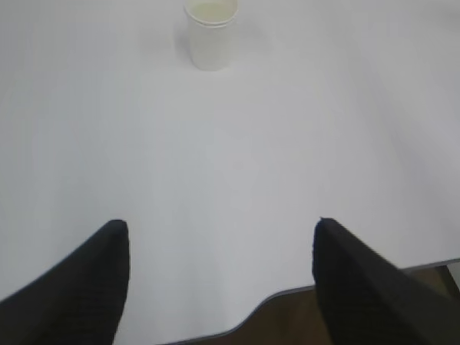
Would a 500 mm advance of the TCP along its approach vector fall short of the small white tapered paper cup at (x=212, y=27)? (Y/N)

N.

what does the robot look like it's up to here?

it looks like the gripper may be about to reach for the cup on the table.

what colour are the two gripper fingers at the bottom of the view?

the gripper fingers are black.

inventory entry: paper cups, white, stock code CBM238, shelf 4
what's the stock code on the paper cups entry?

the stock code is CBM238.

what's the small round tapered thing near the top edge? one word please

cup

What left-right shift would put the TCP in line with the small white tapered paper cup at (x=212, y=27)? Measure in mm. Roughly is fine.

Left by 7 mm.

